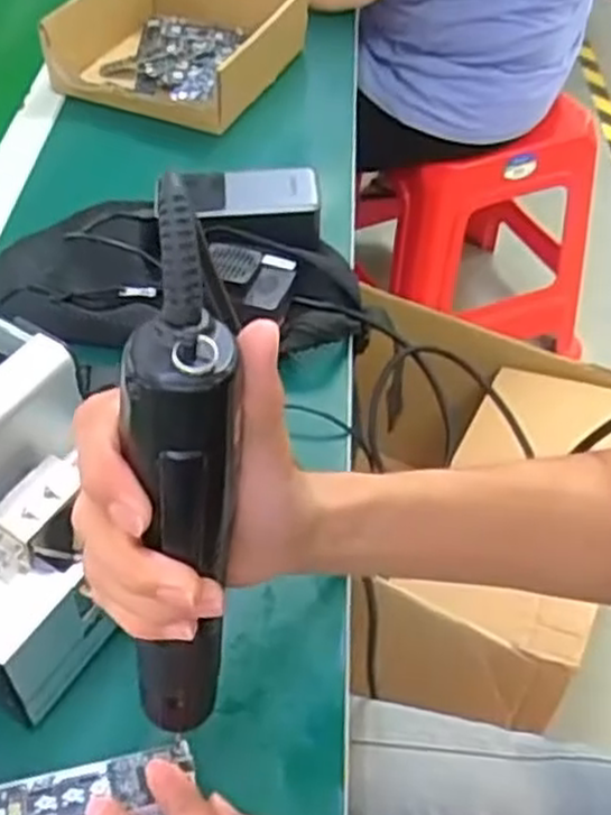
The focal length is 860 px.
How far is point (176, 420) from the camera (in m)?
0.282
